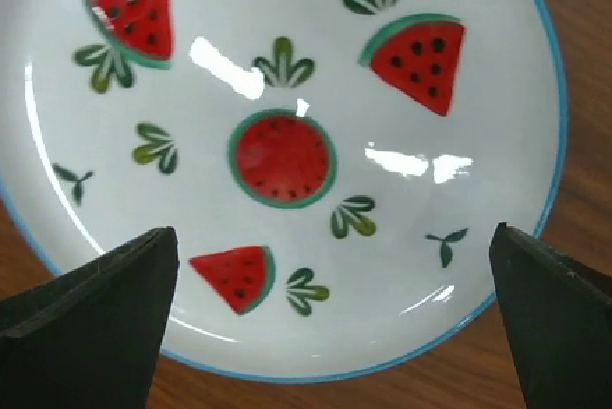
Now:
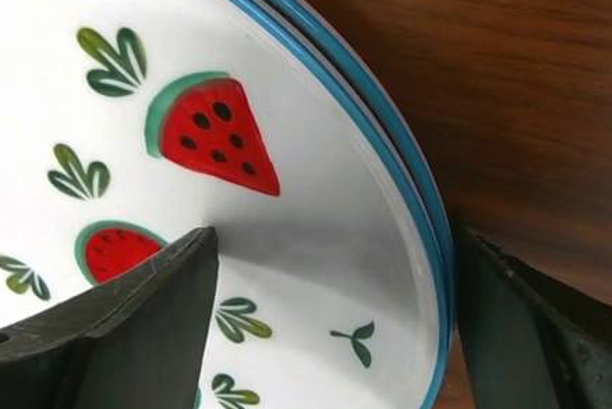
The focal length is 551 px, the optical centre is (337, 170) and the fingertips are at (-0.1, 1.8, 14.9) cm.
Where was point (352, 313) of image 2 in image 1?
[453, 220]
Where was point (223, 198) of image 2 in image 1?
[399, 110]
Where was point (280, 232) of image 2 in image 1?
[429, 145]
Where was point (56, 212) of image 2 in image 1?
[238, 93]
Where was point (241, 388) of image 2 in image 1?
[316, 284]
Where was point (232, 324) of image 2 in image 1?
[343, 220]
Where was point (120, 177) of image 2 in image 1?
[321, 76]
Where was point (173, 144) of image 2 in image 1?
[384, 60]
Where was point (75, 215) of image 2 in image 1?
[257, 99]
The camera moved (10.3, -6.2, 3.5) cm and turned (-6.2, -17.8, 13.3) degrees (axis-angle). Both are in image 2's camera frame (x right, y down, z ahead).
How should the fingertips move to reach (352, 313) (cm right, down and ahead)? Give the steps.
Match in image 1: (453, 220)
Lens distortion: small
Corrected for the turn = (453, 220) rotated by (6.2, 17.8, -13.3) degrees = (652, 110)
Parallax in x = 652 - 352 = 300 px
Pixels from centre = 652 - 337 = 315 px
Depth = (focal length * move right - pixels from centre * move ahead) / parallax = (551 * 10.3 - 315 * 3.5) / 300 = (5675.3 - 1102.5) / 300 = 4572.8 / 300 = 15.2 cm
Right of the camera = (x - centre x) * depth / focal length = (352 - 337) * 15.2 / 551 = 0.4 cm
Down from the camera = (y - centre y) * depth / focal length = (313 - 170) * 15.2 / 551 = 3.9 cm
From the fingertips = (right, down, depth) - fingertips = (0.4, 3.9, 15.2) - (-0.1, 1.8, 14.9) = (0.5, 2.1, 0.3) cm
Is that point where the fingertips would close? maybe
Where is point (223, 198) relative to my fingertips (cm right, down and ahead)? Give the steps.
Match in image 1: (399, 110)
Lens distortion: small
Corrected for the turn = (399, 110) rotated by (6.2, 17.8, -13.3) degrees = (561, 5)
Parallax in x = 561 - 223 = 338 px
Pixels from centre = 561 - 337 = 224 px
Depth = (focal length * move right - pixels from centre * move ahead) / parallax = (551 * 10.3 - 224 * 3.5) / 338 = (5675.3 - 784) / 338 = 4891.3 / 338 = 14.5 cm
Right of the camera = (x - centre x) * depth / focal length = (223 - 337) * 14.5 / 551 = -3.0 cm
Down from the camera = (y - centre y) * depth / focal length = (198 - 170) * 14.5 / 551 = 0.7 cm
From the fingertips = (right, down, depth) - fingertips = (-3.0, 0.7, 14.5) - (-0.1, 1.8, 14.9) = (-2.9, -1.1, -0.4) cm
Is that point where the fingertips would close? maybe
